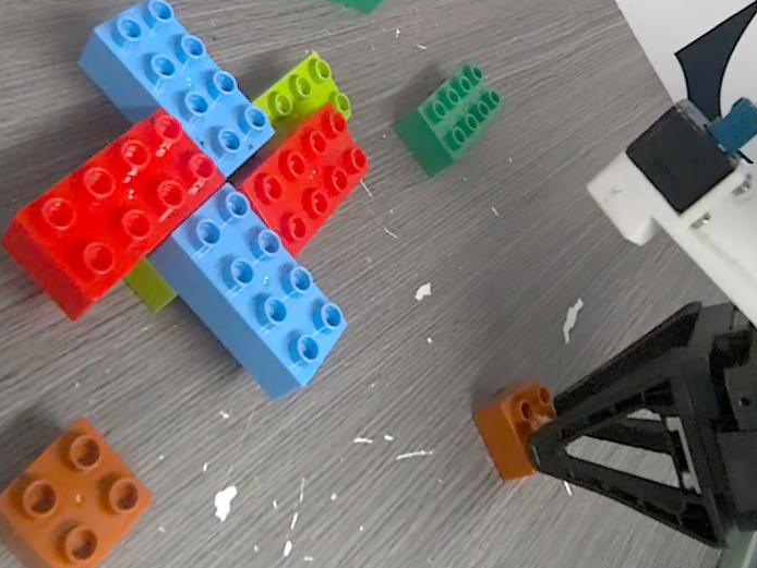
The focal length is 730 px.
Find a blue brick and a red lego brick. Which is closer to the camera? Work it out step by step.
Blue brick: pixel (254, 295), depth ≈ 24.3 cm
Red lego brick: pixel (80, 237), depth ≈ 21.3 cm
Depths: 21.3 < 24.3
Closer: red lego brick
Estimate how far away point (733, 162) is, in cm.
25.4
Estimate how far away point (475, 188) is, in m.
0.406
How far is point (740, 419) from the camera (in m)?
0.243
